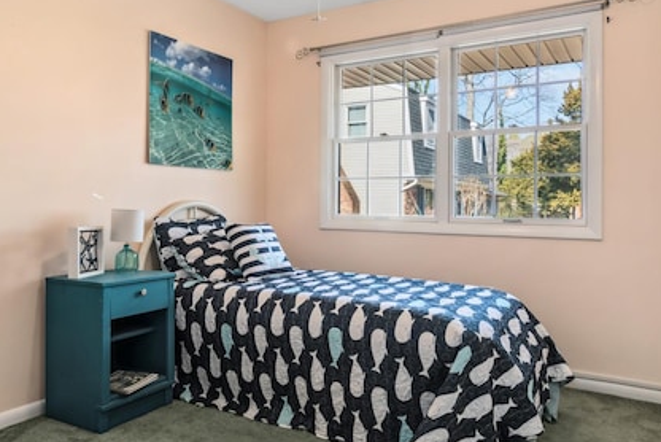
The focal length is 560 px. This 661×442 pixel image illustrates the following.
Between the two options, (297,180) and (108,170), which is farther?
(297,180)

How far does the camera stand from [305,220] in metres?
4.34

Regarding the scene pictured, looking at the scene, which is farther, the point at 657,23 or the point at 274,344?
the point at 657,23

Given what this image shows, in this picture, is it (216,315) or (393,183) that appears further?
(393,183)

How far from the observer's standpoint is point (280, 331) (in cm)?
270

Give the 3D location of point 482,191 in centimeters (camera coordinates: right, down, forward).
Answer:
(98, -19, 379)

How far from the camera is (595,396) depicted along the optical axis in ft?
10.8

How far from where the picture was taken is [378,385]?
8.01 feet

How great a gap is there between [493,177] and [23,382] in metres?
3.01

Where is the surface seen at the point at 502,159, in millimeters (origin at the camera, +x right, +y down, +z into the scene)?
(1098, -393, 3742)

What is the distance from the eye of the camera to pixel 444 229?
3819 mm

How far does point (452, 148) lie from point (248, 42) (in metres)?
1.73

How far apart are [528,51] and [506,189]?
875 millimetres

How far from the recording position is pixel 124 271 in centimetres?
293

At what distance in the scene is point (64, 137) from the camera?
9.28 feet

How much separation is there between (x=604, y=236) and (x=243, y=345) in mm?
2154

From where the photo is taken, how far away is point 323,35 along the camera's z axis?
4.26 metres

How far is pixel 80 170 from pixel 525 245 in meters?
2.66

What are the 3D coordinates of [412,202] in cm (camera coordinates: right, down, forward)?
(57, -13, 403)

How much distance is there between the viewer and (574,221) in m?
3.50

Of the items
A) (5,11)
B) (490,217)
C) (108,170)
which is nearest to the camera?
(5,11)

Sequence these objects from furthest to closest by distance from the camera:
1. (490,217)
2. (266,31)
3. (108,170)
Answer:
(266,31), (490,217), (108,170)

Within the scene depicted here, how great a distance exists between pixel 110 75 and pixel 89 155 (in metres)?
0.49
